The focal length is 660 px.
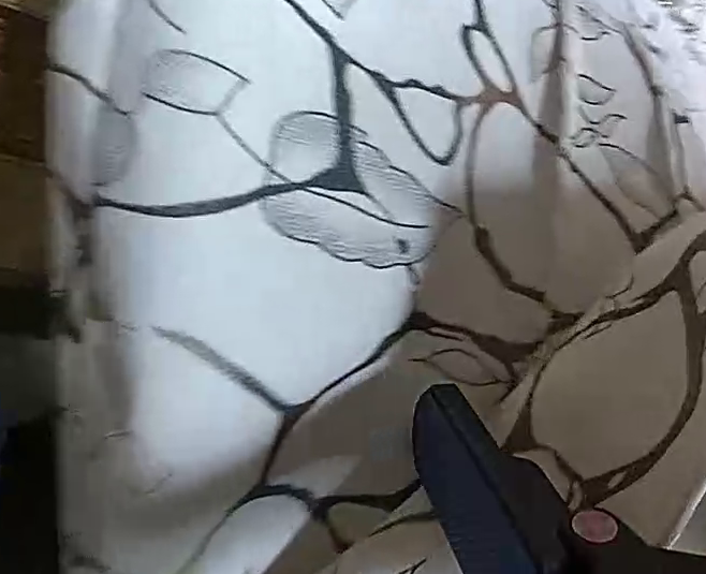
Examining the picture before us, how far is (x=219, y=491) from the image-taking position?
9.3 cm

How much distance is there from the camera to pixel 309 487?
102 millimetres

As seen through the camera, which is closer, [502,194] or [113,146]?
[113,146]

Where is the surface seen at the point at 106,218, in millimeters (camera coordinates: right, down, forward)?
(-33, -9, 84)

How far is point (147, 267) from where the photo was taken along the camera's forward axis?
0.09 m

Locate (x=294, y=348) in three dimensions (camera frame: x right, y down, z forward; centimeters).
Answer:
(-0.9, 0.9, 9.8)

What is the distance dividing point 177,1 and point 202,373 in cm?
5.3

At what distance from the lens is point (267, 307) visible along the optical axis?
9.5cm

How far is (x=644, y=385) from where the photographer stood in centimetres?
11.3

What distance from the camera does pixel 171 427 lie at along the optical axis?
8.8 cm

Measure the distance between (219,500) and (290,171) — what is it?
0.05m

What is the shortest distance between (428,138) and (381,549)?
7.1cm

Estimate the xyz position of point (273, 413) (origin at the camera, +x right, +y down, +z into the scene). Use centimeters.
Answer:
(-1.1, 1.9, 9.7)

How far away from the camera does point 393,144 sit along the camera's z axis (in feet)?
0.36

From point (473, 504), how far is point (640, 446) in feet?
0.11

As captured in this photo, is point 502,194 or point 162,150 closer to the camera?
point 162,150

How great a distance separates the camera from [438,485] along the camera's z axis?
0.350 feet

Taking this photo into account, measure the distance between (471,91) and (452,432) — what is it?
0.06 m

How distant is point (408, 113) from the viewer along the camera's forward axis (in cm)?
11.2

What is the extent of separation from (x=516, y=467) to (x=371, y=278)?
0.04 meters

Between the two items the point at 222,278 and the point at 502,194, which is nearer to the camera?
the point at 222,278
